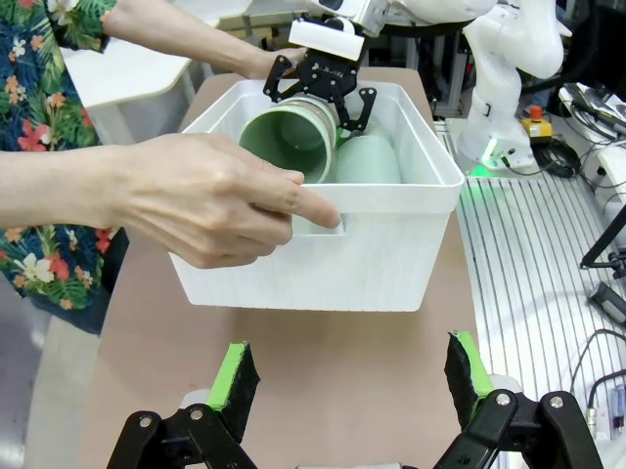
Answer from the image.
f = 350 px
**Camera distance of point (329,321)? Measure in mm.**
Roughly 509 millimeters from the viewpoint.

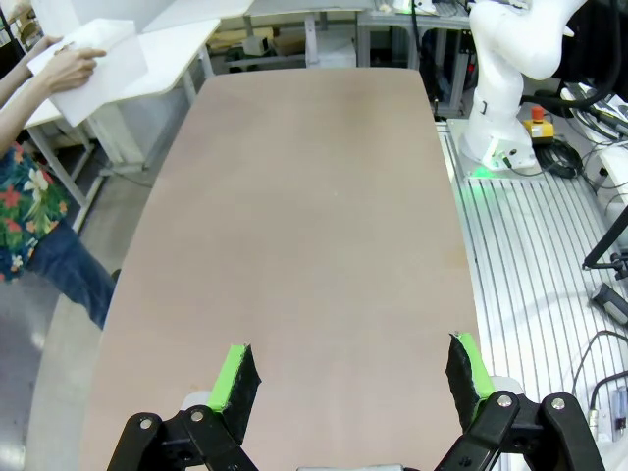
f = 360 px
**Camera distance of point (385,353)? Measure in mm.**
Roughly 476 millimeters from the viewpoint.

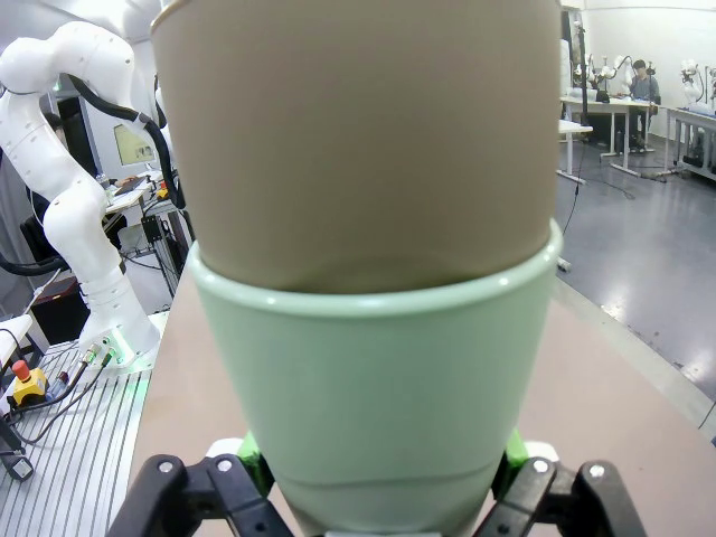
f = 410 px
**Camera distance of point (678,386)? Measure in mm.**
Roughly 1346 millimeters from the viewpoint.

